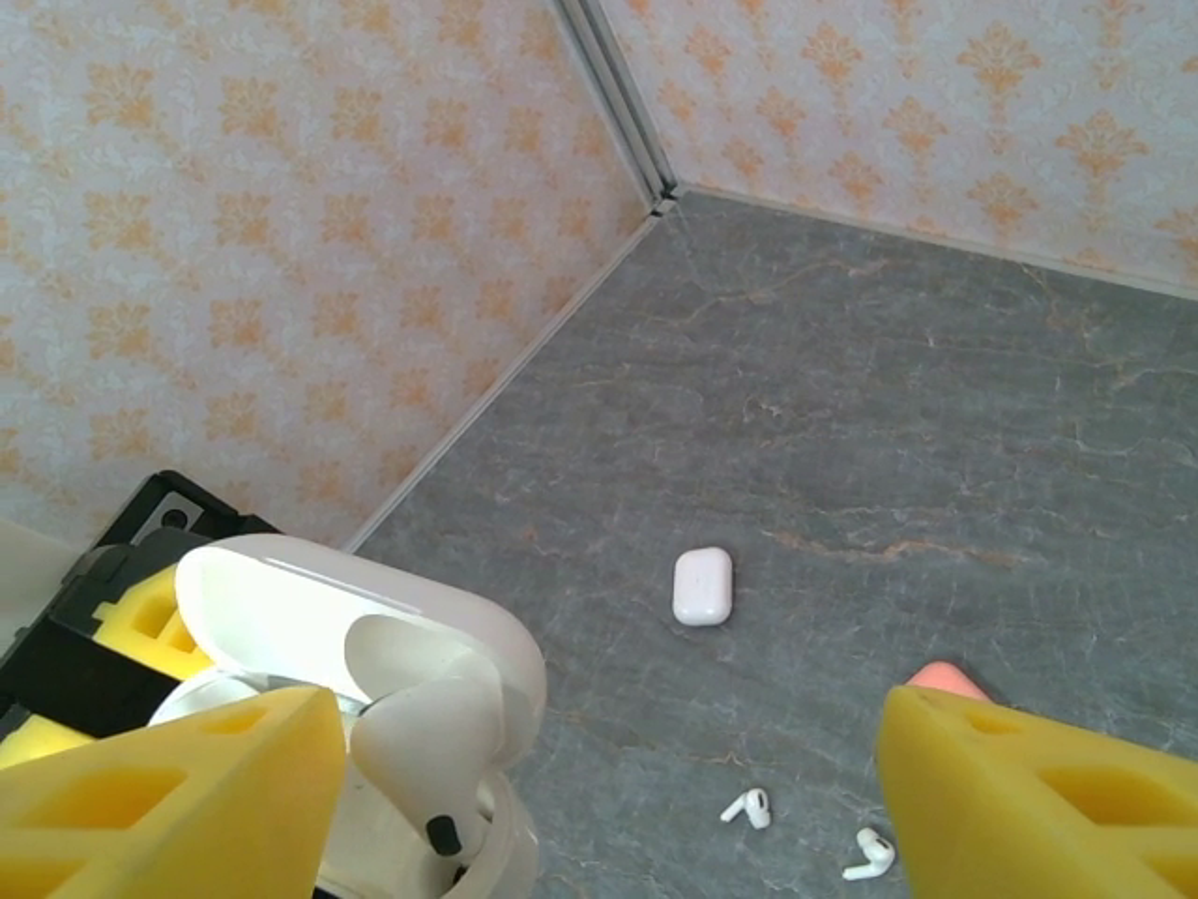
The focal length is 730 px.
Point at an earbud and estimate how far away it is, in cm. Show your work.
Pixel: (425, 740)
Edge pixels: (350, 746), (485, 769)
Size in the image = √((485 - 350)² + (769 - 746)²) = 137 px
Real size ≈ 1.6 cm
Depth = focal length · real size / size in the image = 730 · 1.6 / 137 = 8.5 cm
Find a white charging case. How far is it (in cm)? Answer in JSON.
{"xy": [276, 607], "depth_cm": 10.2}
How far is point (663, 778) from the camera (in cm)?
49.5
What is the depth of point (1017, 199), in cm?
59.5
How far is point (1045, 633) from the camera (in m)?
0.446
